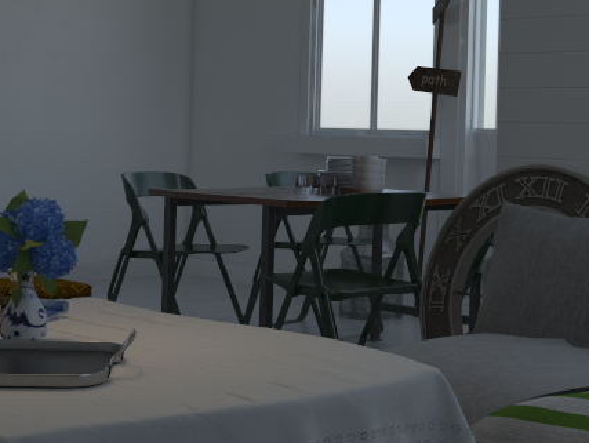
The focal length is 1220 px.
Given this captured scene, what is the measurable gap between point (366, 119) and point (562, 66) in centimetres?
424

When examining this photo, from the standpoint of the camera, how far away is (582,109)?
4.91m

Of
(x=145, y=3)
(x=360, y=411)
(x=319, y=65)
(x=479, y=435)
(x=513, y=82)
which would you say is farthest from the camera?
(x=145, y=3)

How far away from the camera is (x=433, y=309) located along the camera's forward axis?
5.35 meters

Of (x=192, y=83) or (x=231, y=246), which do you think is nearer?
(x=231, y=246)

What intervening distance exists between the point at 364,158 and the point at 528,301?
211 centimetres

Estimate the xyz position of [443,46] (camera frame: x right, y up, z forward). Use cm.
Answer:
(105, 123, 850)

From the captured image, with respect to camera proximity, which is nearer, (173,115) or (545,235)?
(545,235)

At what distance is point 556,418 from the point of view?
3.40 metres

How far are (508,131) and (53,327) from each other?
8.38 feet

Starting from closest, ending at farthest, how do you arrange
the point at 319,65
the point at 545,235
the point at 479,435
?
the point at 479,435 < the point at 545,235 < the point at 319,65

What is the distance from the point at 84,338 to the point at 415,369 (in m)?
0.85

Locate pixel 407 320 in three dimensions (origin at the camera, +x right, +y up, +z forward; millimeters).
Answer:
(763, -665, 8266)

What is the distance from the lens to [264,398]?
248 centimetres

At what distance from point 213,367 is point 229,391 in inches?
9.0

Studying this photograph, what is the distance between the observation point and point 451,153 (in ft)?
27.8

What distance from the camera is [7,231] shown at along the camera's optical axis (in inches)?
112

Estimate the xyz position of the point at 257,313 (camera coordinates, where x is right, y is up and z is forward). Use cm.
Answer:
(-25, -62, 843)

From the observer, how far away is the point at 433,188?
862 centimetres

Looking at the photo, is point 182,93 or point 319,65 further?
point 182,93

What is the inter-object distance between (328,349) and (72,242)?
2.17 ft

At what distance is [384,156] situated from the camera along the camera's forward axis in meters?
8.74

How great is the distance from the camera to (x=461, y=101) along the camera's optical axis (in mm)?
8411
